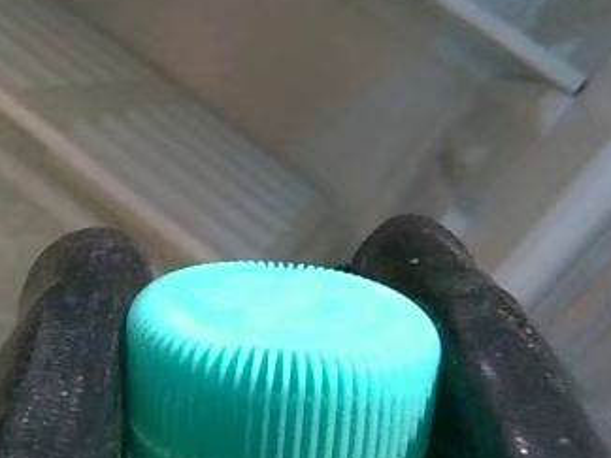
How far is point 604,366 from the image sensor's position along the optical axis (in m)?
0.208

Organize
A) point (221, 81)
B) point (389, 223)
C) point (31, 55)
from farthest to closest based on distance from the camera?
point (221, 81), point (31, 55), point (389, 223)

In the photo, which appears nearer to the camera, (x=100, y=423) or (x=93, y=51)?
(x=100, y=423)

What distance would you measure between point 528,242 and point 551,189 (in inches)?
1.00

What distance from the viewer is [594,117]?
0.294 meters

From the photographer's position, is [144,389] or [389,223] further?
[389,223]

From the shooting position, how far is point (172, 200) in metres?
0.396

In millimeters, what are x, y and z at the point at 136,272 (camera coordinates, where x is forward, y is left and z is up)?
(84, 19, -5)

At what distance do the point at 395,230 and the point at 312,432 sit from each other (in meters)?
0.043

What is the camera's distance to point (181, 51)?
2.038 ft

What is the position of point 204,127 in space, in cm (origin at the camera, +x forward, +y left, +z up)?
(55.7, 7.6, 7.5)

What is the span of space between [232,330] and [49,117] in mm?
351

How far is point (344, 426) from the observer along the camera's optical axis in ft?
0.211

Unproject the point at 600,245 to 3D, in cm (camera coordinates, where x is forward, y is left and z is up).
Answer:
(24.4, -8.8, -0.5)

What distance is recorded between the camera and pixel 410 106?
0.600 metres

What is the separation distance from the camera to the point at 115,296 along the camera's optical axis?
7.8 cm

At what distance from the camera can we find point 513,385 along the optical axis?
0.225 feet

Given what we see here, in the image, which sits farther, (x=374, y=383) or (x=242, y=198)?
(x=242, y=198)

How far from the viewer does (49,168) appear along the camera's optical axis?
1.235 feet

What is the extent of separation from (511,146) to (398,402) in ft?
1.061

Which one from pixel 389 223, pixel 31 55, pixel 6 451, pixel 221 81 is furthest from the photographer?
pixel 221 81

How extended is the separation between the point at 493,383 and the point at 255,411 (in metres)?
0.021
